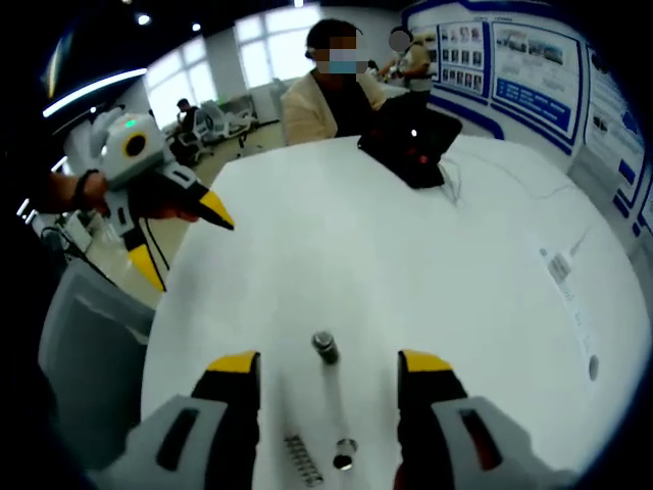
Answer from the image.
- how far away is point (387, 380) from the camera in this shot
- 16 centimeters
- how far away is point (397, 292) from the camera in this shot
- 21 centimeters
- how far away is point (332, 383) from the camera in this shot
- 16 centimeters
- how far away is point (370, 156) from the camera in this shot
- 42 centimeters
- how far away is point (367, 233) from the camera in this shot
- 27 centimeters
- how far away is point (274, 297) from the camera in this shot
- 23 centimeters
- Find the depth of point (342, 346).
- 18 centimeters
